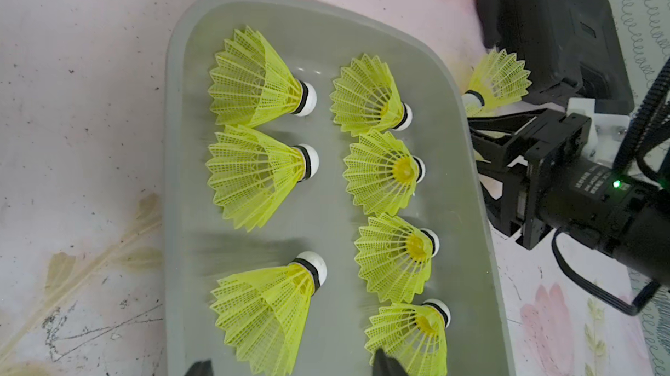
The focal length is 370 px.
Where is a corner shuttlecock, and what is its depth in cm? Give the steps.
Location: (366, 101)
Edges: (334, 117), (395, 85)
Span in the image = √((395 - 334)² + (117 - 85)²) = 69 px
True span ≈ 5.7 cm
Depth = focal length · true span / span in the image = 370 · 5.7 / 69 = 30.6 cm
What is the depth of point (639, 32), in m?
0.621
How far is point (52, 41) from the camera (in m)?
0.226
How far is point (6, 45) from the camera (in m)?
0.213
